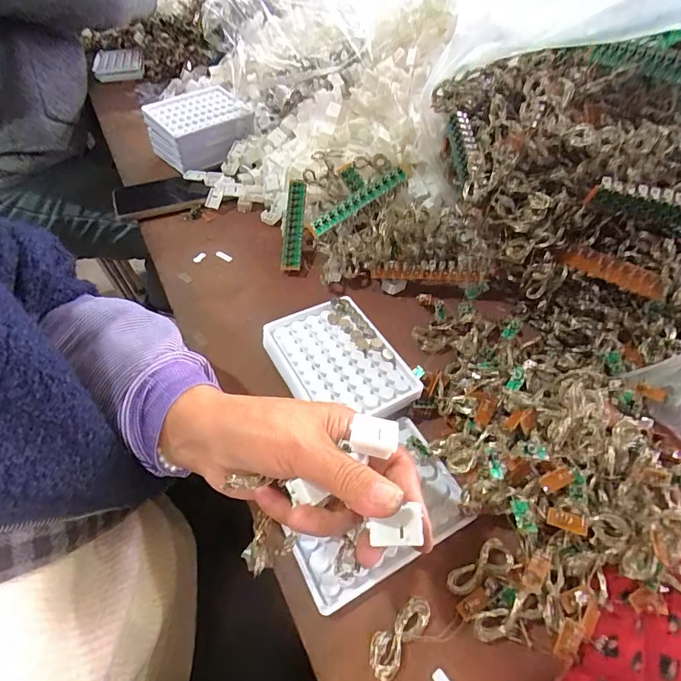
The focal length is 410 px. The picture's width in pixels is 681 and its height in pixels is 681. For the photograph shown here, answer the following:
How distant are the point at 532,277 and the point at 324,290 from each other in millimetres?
218

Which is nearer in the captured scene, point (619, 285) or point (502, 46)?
point (619, 285)

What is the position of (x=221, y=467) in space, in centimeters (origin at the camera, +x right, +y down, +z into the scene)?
(-7.1, 7.6, 24.4)

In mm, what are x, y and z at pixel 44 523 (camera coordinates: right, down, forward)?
(-163, 101, 226)

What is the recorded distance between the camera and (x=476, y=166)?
426 millimetres

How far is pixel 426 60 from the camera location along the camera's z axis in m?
0.617

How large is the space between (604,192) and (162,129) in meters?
0.562

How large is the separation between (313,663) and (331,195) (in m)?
0.475

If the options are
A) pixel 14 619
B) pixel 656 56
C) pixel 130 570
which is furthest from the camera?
pixel 656 56

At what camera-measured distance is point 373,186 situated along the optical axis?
478 millimetres

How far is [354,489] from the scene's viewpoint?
0.212 metres

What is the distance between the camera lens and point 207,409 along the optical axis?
24.9 cm

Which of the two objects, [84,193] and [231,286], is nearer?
[231,286]

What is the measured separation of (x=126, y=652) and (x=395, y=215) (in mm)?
473

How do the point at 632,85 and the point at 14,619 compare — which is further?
the point at 632,85

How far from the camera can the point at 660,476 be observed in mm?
290

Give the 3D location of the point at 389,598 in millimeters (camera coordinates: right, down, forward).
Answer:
(33, 171, 273)

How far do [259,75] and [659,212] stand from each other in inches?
27.84

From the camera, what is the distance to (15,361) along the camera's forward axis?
210 mm

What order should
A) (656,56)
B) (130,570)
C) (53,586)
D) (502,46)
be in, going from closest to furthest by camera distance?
(53,586) → (130,570) → (656,56) → (502,46)

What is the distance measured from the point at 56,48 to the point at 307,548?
0.960 metres

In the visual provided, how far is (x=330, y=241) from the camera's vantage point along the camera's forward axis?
498 mm

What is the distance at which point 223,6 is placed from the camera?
1.767 ft
